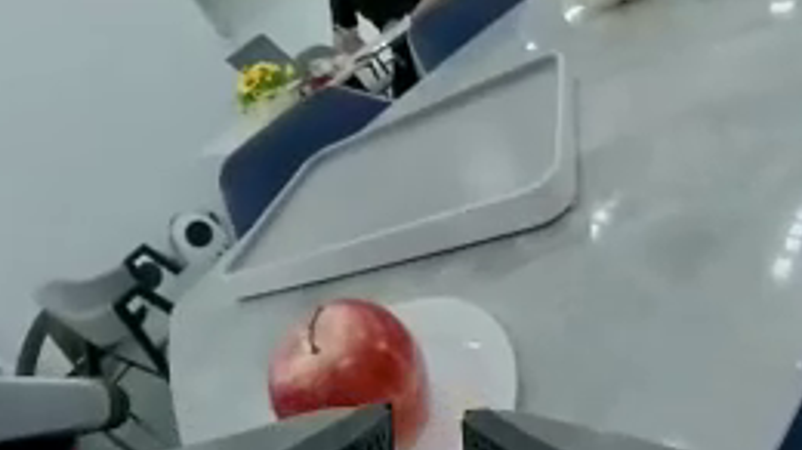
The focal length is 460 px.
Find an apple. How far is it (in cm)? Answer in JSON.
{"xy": [350, 352], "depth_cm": 19.9}
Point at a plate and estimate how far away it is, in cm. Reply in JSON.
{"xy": [467, 352], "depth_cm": 24.2}
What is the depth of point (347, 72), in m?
1.401
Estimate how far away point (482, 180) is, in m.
0.379
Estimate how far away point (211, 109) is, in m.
2.913
